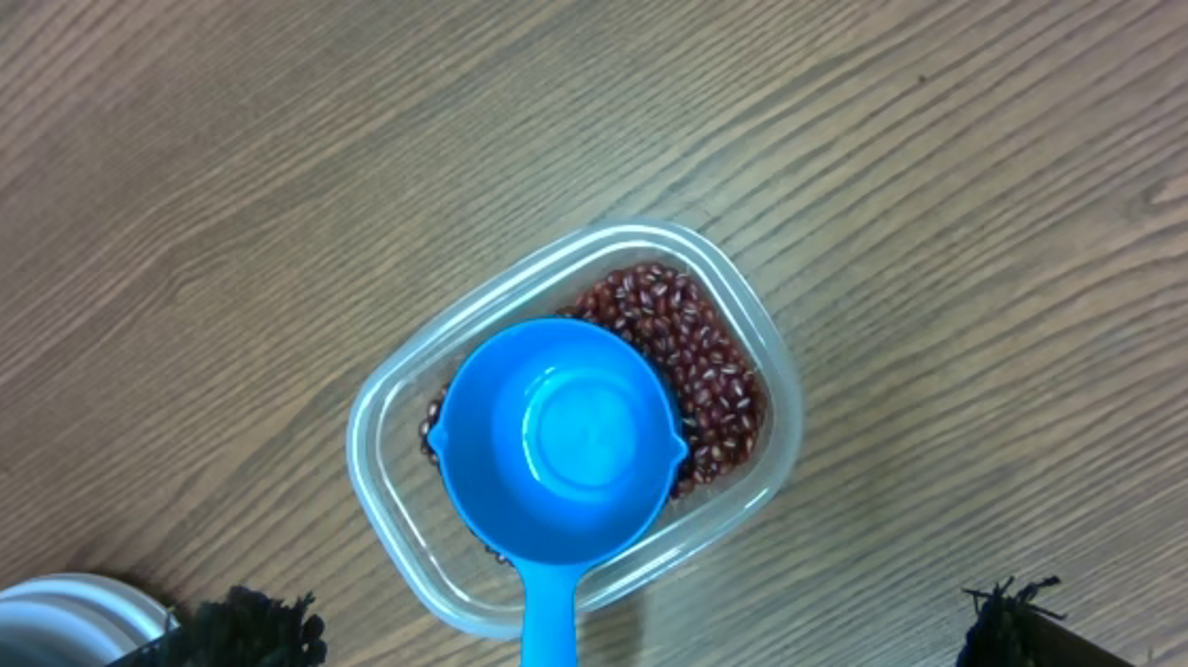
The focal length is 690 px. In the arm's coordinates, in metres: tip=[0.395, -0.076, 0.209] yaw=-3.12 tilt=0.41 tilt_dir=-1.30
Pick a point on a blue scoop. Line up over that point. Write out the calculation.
Blue scoop: at (555, 442)
Where the gripper would land: (686, 460)
Offset right in the image ≈ -0.052 m
Offset up in the image ≈ 0.004 m
Image right, in the arm's axes = (cos(yaw), sin(yaw)) = (cos(-3.12), sin(-3.12)) = (-1.000, -0.022)
Image up, in the arm's axes = (-sin(yaw), cos(yaw)) = (0.022, -1.000)
Move = offset right × image right + offset up × image up = -0.052 × (-1.000, -0.022) + 0.004 × (0.022, -1.000) = (0.052, -0.003) m
Target = tip + move = (0.395, -0.076) + (0.052, -0.003) = (0.447, -0.079) m
Distance to move = √(0.052² + (-0.003)²) = 0.052 m
Lined up already (within 0.02 m)? 0.052 ≥ 0.02, so no
